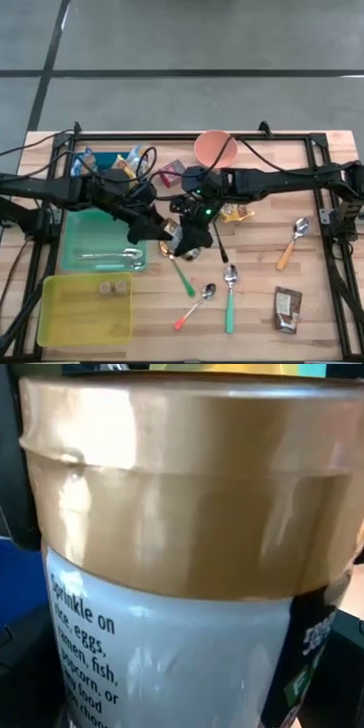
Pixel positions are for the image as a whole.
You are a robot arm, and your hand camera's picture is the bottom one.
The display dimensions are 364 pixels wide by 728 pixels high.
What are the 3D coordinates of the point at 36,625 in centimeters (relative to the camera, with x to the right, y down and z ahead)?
(-3.3, 1.8, 7.2)

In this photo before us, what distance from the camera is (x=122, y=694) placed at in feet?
0.18

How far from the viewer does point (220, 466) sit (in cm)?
3.8

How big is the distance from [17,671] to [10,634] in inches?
0.53

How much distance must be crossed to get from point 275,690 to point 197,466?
4.3 centimetres

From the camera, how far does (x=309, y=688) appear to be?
0.08 meters

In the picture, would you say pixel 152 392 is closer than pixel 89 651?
Yes

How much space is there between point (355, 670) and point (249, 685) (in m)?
0.03

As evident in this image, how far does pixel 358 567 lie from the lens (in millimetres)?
286

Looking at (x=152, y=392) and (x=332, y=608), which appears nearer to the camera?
(x=152, y=392)

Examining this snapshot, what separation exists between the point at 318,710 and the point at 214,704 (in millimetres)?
36

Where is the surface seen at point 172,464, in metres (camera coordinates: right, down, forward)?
(-0.001, -0.009, 0.038)

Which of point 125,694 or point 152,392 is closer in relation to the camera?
point 152,392

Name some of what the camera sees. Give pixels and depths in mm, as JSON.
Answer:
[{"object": "gold lid", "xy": [209, 475], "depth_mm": 39}]

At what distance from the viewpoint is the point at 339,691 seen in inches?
2.84

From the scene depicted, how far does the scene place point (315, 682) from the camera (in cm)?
7.9

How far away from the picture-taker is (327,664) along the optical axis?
0.07 meters

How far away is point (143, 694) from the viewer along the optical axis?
0.180 feet
